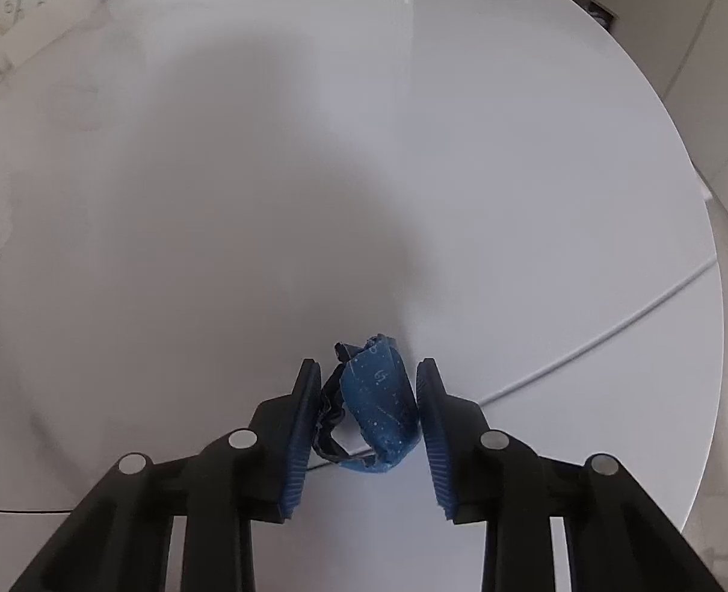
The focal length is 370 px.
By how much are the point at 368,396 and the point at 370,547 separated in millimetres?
61

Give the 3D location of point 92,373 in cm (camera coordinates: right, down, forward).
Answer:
(-12.9, 3.9, 14.0)

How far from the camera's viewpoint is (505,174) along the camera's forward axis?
16.6 cm

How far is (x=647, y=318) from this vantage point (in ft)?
0.440

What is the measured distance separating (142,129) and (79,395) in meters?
0.174

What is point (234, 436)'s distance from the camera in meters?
0.080

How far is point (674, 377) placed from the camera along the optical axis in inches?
4.83

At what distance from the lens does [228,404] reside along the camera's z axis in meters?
0.133

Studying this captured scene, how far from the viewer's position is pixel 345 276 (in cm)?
15.0

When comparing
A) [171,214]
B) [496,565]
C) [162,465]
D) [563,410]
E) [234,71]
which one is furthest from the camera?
[234,71]

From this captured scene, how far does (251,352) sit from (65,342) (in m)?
0.111

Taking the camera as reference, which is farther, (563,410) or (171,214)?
(171,214)

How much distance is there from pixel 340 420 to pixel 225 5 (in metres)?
0.391

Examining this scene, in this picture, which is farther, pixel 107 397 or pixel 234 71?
pixel 234 71

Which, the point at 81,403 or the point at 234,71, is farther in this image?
the point at 234,71

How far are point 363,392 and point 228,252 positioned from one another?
0.093 metres

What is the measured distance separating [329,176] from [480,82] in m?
0.118

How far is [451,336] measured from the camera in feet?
0.455

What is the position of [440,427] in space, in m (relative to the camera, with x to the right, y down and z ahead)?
(0.019, 0.033, 0.087)

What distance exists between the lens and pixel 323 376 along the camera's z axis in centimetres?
13.5

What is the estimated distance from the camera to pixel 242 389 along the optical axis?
5.33 inches

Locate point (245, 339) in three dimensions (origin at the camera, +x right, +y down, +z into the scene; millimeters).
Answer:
(-47, 18, 143)

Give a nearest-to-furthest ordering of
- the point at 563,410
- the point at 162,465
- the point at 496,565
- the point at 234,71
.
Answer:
1. the point at 496,565
2. the point at 162,465
3. the point at 563,410
4. the point at 234,71
